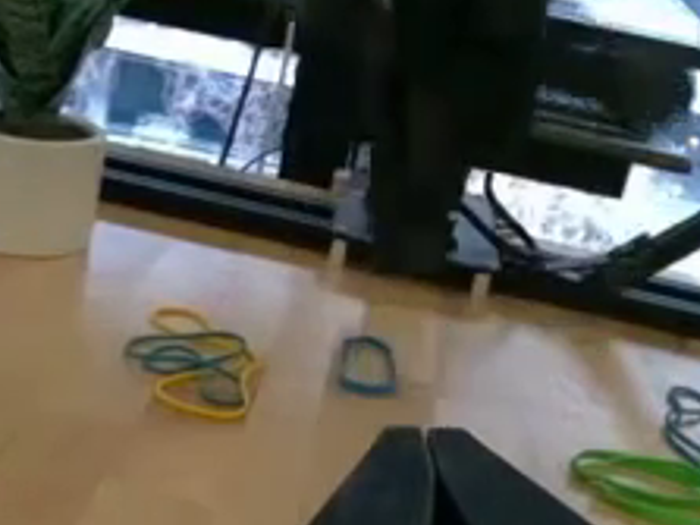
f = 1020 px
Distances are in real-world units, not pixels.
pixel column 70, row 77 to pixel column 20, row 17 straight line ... 5.0 centimetres
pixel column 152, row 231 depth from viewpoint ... 72.3 centimetres
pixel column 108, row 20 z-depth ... 64.1 centimetres
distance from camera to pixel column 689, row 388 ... 66.1 centimetres
